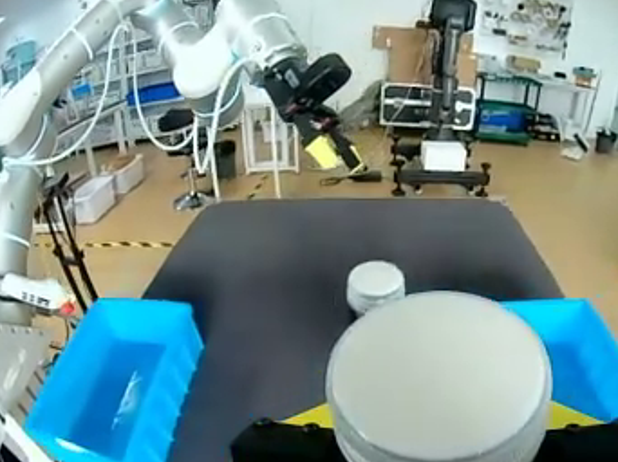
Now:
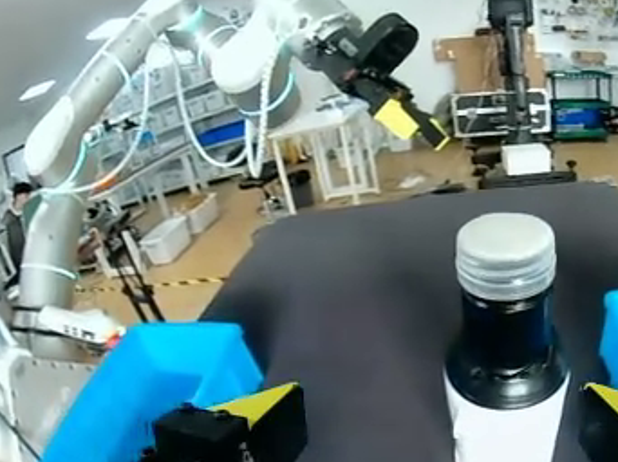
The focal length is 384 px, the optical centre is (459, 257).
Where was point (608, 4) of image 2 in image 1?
[552, 16]
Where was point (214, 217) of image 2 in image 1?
[138, 179]
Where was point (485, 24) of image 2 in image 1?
[426, 19]
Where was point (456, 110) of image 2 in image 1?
[384, 99]
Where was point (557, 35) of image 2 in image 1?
[496, 37]
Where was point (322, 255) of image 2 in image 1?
[250, 245]
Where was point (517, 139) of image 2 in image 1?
[438, 136]
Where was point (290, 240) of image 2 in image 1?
[222, 228]
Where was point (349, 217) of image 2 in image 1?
[274, 211]
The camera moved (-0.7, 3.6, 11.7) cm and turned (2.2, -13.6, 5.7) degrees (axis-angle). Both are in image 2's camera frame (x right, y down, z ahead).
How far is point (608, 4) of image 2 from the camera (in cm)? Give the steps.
Match in image 1: (552, 16)
Lens distortion: too large to triangulate
Estimated depth ≈ 349.2 cm
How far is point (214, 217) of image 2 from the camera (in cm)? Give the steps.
Match in image 1: (138, 179)
Lens distortion: too large to triangulate
Estimated depth ≈ 283.1 cm
